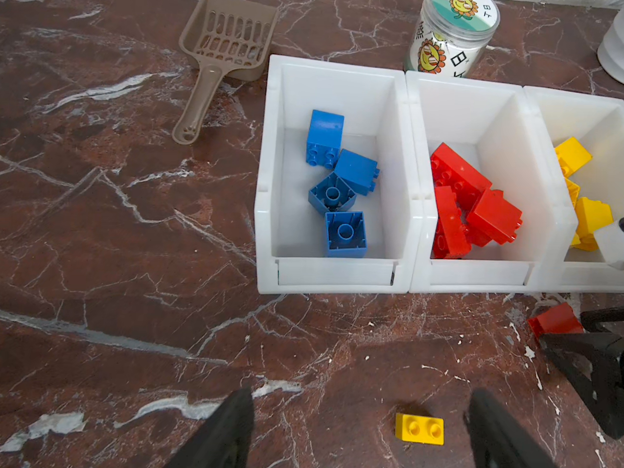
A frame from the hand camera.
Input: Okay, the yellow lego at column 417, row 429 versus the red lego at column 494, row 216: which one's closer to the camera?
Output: the yellow lego
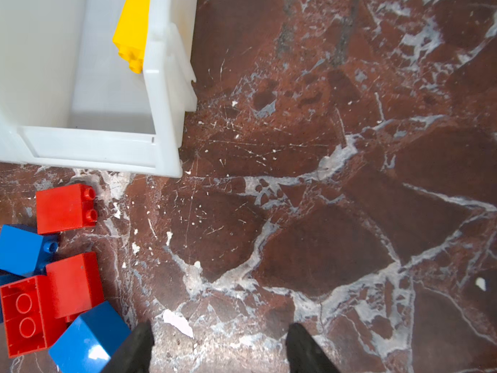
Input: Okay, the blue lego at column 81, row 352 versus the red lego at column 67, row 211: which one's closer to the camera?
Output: the blue lego
